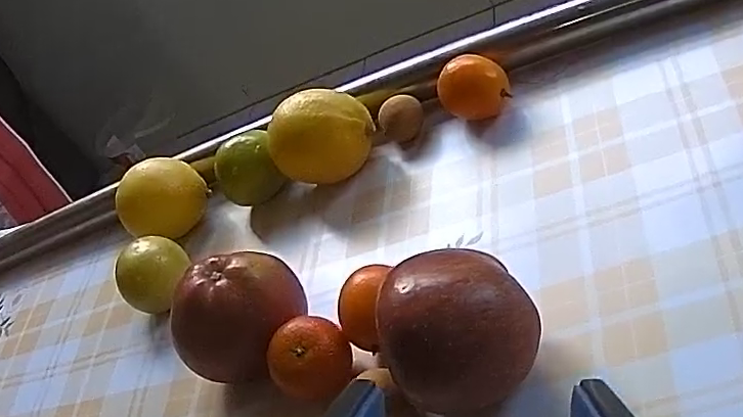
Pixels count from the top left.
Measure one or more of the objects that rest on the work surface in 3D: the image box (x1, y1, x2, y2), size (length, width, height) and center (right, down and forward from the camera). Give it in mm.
1. reddish-brown round fruit: [377, 249, 541, 415]; [55, 43, 60]; [36, 53, 280] mm

